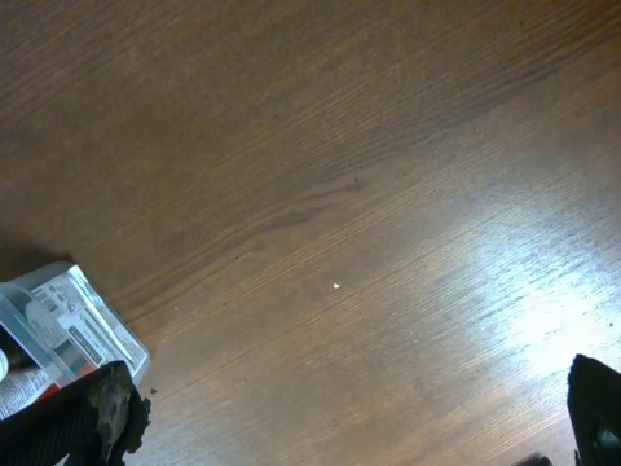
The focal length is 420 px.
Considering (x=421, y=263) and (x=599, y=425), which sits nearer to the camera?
(x=599, y=425)

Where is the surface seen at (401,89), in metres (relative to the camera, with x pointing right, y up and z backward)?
(0.069, 0.107, -0.310)

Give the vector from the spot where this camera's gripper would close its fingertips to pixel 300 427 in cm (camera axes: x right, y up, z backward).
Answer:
(-1.4, -14.0, -28.3)

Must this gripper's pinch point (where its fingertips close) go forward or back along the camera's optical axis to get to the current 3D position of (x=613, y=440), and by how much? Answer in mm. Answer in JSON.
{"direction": "back", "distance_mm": 22}

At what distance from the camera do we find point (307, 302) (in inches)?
13.74

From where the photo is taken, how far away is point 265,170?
0.323 metres

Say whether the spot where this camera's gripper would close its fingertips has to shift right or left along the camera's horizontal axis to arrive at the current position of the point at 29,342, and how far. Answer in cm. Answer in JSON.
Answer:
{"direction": "left", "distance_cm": 16.8}

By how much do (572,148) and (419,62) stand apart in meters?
0.141

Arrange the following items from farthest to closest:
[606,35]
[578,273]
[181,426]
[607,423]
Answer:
[181,426] > [578,273] > [606,35] > [607,423]

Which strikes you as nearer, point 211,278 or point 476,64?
point 476,64

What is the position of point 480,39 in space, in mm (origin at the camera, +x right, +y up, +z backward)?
(126, 143, -301)

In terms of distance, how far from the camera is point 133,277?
343 mm

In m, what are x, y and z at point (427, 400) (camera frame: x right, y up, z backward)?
(0.106, -0.151, -0.372)

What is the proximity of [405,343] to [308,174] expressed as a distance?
0.167m

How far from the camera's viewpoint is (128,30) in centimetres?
30.0

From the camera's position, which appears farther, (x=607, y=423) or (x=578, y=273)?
(x=578, y=273)

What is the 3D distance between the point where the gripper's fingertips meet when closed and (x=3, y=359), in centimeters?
23.8

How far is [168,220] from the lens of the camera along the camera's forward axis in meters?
0.332

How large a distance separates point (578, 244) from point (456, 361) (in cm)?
14.5

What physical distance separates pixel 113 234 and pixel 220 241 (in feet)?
0.271

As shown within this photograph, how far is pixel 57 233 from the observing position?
13.16 inches

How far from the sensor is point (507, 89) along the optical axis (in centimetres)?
31.0

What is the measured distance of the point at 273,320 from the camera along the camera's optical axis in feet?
1.158

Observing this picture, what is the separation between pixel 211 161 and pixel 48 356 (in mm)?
164

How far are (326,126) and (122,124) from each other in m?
0.150

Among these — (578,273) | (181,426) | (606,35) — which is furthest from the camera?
(181,426)

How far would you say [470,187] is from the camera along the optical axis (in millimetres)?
327
